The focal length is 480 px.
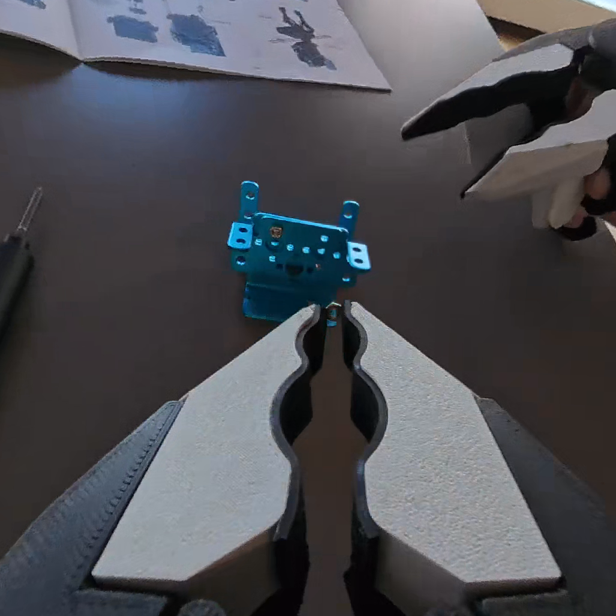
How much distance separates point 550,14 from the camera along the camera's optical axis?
3432mm

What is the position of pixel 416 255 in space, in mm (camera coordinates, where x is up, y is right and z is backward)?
(28, 63, -277)

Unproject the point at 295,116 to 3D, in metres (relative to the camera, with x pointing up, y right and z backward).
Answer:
(0.120, -0.006, -0.323)

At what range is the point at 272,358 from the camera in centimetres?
10.9

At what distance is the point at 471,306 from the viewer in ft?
0.867

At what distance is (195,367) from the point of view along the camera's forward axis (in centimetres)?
19.9

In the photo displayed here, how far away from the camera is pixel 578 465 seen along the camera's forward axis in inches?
8.62

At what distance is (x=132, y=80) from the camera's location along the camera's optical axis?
0.983 ft

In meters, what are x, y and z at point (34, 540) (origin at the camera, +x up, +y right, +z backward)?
(-0.034, -0.039, -0.069)

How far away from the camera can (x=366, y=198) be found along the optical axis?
0.966 ft

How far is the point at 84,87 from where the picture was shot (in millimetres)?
285

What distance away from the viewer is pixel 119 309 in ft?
0.678
